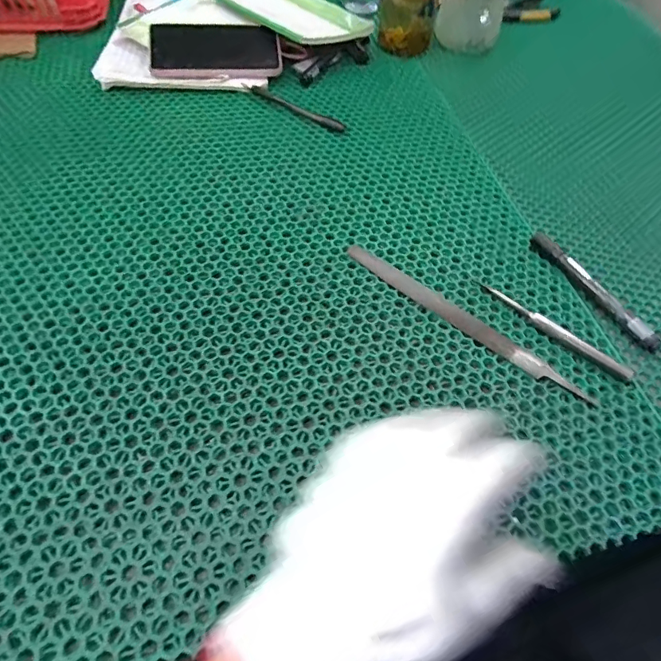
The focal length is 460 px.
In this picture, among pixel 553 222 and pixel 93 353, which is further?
pixel 553 222

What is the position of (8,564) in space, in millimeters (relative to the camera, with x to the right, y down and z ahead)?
(-194, 141, 277)

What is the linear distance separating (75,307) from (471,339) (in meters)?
0.34

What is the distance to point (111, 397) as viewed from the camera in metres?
0.34

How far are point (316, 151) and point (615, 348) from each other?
0.37 meters

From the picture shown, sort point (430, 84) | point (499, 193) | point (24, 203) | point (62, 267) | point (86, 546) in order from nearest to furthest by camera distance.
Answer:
point (86, 546), point (62, 267), point (24, 203), point (499, 193), point (430, 84)

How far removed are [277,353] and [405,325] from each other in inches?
4.41

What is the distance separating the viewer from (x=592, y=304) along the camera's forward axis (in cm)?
42.2

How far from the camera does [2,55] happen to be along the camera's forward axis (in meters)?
0.61

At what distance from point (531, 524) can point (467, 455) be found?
0.13 m

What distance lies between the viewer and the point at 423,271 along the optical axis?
1.420ft

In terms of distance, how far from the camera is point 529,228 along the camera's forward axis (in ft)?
1.57

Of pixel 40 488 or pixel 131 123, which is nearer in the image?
pixel 40 488

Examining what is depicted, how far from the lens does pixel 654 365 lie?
39.3 cm

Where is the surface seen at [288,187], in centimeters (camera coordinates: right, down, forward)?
(-4.5, -15.3, 49.2)

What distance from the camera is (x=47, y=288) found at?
15.55 inches

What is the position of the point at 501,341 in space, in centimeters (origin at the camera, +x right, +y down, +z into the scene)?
(14.3, 0.9, 38.6)

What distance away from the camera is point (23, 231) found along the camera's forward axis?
43.3 centimetres

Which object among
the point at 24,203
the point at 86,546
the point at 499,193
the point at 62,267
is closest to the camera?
the point at 86,546

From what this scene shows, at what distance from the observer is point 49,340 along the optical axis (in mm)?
366

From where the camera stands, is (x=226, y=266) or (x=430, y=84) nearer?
(x=226, y=266)

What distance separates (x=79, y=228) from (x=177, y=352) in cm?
18.0

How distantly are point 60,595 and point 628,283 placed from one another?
0.52m
